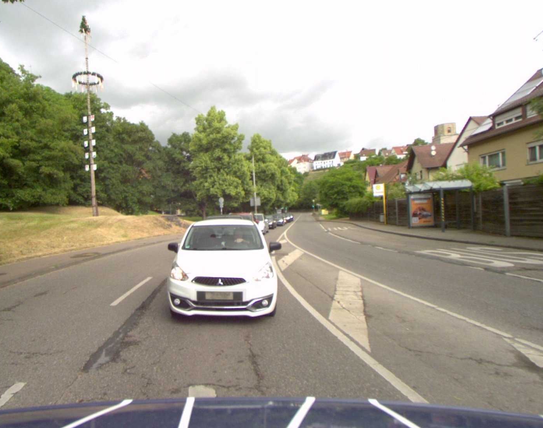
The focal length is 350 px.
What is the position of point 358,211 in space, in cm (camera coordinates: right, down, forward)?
(968, -21, 4606)

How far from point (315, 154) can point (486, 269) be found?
96.8 feet

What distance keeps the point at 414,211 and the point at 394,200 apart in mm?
5612

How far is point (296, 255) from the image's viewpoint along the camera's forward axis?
14.2 metres

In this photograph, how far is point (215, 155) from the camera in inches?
1729

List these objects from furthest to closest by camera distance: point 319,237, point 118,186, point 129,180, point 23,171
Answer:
point 129,180 → point 118,186 → point 23,171 → point 319,237

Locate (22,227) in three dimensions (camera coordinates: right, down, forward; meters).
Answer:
(-15.52, 0.81, 19.28)

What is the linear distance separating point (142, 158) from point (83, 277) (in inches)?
2021

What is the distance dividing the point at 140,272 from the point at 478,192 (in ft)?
56.0

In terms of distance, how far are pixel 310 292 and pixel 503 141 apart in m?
30.0

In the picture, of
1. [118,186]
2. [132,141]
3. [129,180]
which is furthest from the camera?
[129,180]

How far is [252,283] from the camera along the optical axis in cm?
487

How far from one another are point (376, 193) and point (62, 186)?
31766 millimetres

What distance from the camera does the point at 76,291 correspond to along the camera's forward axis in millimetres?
7357

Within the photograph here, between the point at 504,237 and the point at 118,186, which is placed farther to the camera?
the point at 118,186

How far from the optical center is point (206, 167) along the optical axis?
145ft

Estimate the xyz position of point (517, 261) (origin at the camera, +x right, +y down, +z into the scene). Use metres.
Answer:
(6.72, 1.38, 12.01)

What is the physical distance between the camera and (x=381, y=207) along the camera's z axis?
3596 centimetres

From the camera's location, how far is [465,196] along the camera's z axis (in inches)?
884

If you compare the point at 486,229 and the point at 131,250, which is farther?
the point at 486,229

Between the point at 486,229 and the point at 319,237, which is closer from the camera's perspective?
the point at 486,229

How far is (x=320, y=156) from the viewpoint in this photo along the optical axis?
129 feet

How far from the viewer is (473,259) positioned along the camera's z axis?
12.7 m
